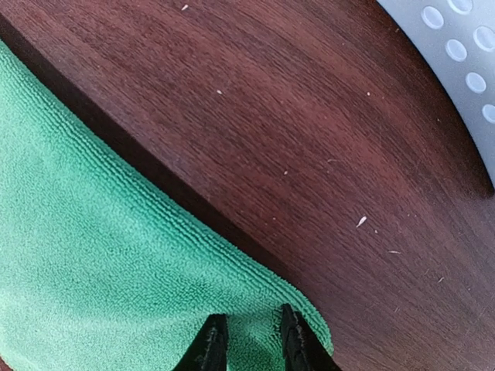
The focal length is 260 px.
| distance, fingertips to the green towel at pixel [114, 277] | 5.7 centimeters |
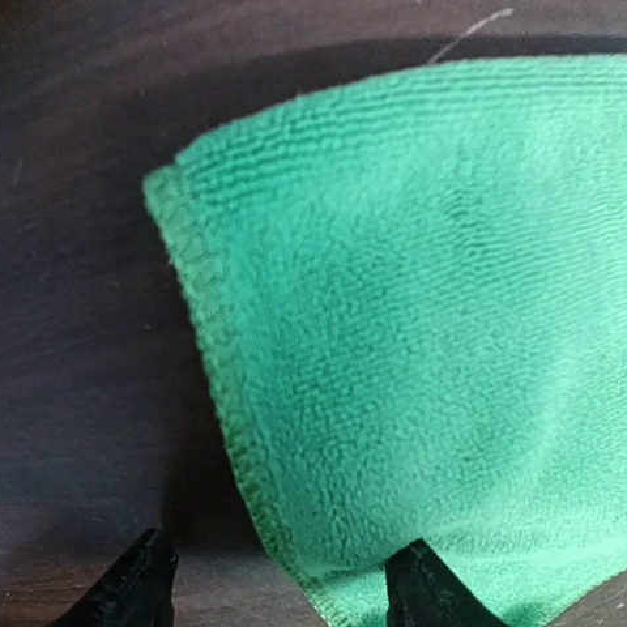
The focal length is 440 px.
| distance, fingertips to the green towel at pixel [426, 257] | 7.3 centimeters |
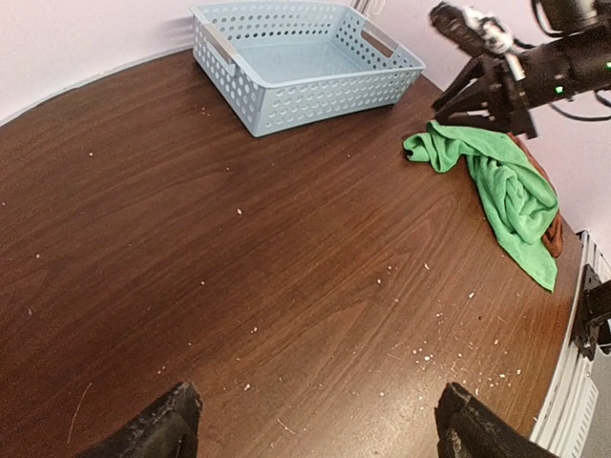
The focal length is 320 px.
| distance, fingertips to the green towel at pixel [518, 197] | 43.5 centimeters |
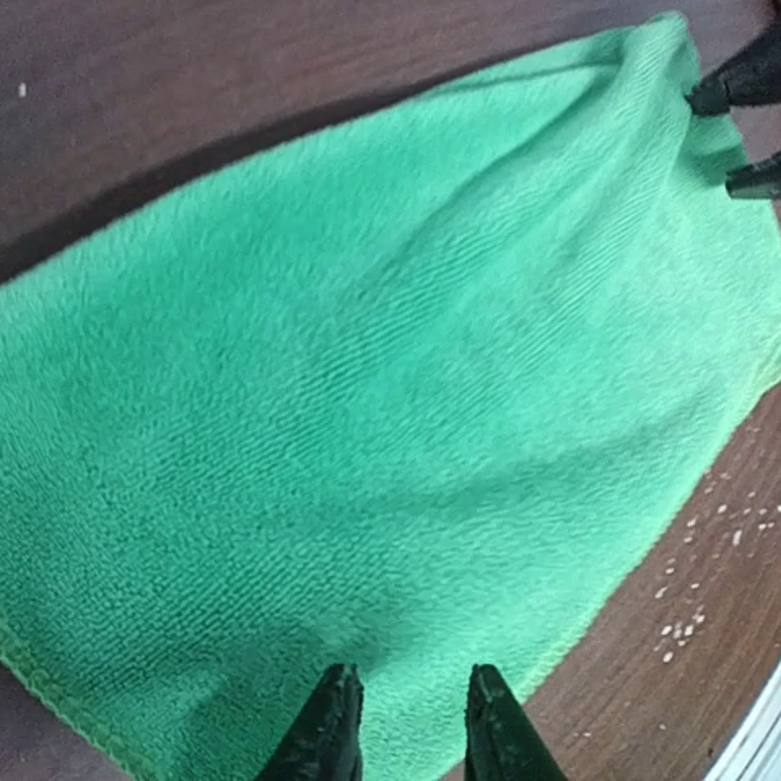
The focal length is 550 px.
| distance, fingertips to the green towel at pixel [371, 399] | 6.2 centimeters |
